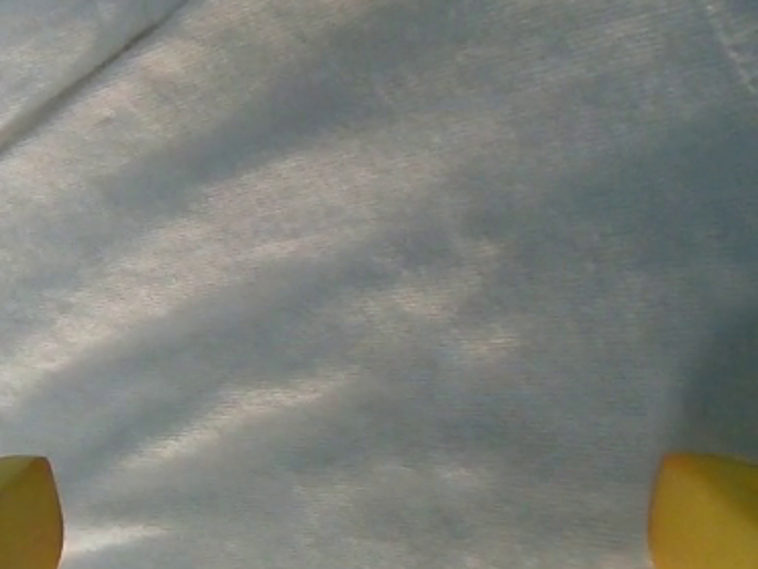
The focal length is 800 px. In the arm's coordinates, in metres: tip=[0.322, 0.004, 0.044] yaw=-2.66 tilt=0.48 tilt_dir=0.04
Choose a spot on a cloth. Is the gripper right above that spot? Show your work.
Cloth: pixel (359, 276)
Spot straight below the gripper: (443, 375)
Offset right in the picture: about -0.014 m
Offset up in the picture: about 0.014 m
Picture right, in the arm's axes = (cos(yaw), sin(yaw)) = (cos(-2.66), sin(-2.66)) = (-0.886, -0.463)
Picture up, in the arm's axes = (-sin(yaw), cos(yaw)) = (0.463, -0.886)
Move = offset right * picture right + offset up * picture up = -0.014 * (-0.886, -0.463) + 0.014 * (0.463, -0.886) = (0.019, -0.006) m
New position = tip + move = (0.322, 0.004) + (0.019, -0.006) = (0.341, -0.002) m
Distance to move = sqrt(0.019^2 + (-0.006)^2) = 0.01992 m
Lined up (within 0.02 m)? 0.01992 < 0.02, so yes
